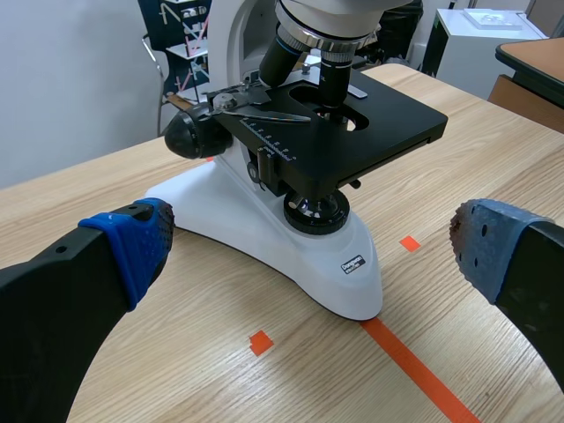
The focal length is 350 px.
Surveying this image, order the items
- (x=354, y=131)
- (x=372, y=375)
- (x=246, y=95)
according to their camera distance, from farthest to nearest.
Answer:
(x=372, y=375) > (x=246, y=95) > (x=354, y=131)

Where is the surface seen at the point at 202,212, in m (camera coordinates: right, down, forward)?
(-0.091, -0.005, 0.382)

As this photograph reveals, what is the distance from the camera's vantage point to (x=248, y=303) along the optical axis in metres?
0.358

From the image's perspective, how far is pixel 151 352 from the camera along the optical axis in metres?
0.320

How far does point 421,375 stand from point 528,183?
0.367 meters

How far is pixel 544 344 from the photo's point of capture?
0.082 meters

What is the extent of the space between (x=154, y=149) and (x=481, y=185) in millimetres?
501

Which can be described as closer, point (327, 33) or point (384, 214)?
point (327, 33)

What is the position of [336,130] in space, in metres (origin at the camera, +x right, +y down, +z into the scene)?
(0.036, -0.061, 0.245)

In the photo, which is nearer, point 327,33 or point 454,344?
point 327,33

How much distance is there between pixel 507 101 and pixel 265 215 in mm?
888

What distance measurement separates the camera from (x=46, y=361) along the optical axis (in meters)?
0.068

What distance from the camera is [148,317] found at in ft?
1.131

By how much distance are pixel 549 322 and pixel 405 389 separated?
0.846ft

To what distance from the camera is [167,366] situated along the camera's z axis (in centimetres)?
31.1

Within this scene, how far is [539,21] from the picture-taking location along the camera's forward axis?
2.058 m

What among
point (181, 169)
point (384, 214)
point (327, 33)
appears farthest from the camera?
point (181, 169)

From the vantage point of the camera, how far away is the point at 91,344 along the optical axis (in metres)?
0.082

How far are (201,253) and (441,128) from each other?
0.280 meters

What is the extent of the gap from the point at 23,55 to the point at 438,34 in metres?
2.089

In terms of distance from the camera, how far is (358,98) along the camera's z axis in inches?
11.02

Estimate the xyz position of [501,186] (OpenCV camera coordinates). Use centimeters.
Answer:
(31.7, -4.6, 50.3)
